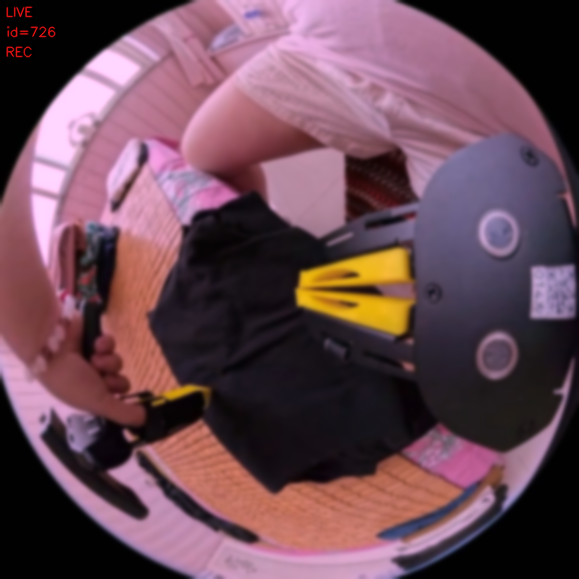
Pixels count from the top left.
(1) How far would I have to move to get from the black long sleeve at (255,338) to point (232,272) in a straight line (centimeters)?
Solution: The direct distance between the black long sleeve at (255,338) and point (232,272) works out to 8.8 cm.
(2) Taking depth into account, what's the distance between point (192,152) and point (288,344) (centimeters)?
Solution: Between point (192,152) and point (288,344), the distance is 43.5 cm.
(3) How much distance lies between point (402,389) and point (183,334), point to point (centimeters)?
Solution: The vector from point (402,389) to point (183,334) has a length of 29.7 cm.
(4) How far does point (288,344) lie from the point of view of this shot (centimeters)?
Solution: Point (288,344) lies at roughly 19.6 cm from the camera.
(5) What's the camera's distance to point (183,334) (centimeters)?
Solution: From the viewpoint of this photo, point (183,334) is 22.3 cm away.
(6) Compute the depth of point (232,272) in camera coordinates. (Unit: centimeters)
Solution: The depth of point (232,272) is 21.5 cm.
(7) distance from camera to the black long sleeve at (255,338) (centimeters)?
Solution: The distance between the camera and the black long sleeve at (255,338) comes out to 20.3 cm.
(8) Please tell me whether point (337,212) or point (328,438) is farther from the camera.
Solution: As for point (337,212) and point (328,438), the farther away is point (337,212).
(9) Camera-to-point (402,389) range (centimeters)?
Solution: In camera coordinates, point (402,389) has a depth of 15.1 cm.
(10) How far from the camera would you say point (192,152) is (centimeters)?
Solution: The camera sees point (192,152) at a depth of 27.4 cm.
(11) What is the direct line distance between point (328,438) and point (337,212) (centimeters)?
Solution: Between point (328,438) and point (337,212), the distance is 77.7 cm.
